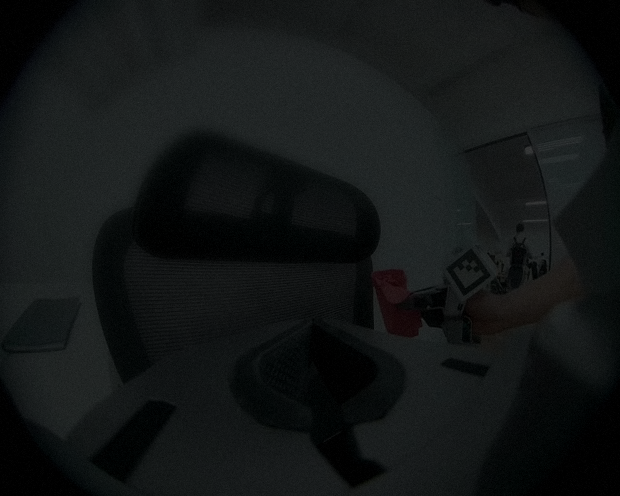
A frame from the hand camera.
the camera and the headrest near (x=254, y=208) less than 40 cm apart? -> yes
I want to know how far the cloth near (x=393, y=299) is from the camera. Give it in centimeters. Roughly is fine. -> It's roughly 26 cm from the lens.
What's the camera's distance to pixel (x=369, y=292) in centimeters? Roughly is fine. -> Roughly 36 cm from the viewpoint.
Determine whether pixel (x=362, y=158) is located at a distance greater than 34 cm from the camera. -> yes
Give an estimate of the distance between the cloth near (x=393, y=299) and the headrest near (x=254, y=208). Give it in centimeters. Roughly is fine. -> Somewhere around 29 cm.
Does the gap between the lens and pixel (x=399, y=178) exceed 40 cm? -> yes
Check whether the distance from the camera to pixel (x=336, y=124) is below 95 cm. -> yes
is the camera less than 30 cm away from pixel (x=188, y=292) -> yes
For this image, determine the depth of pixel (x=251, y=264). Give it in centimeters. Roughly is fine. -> I'd say 20 cm.
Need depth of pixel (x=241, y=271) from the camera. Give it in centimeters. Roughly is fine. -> About 20 cm from the camera.
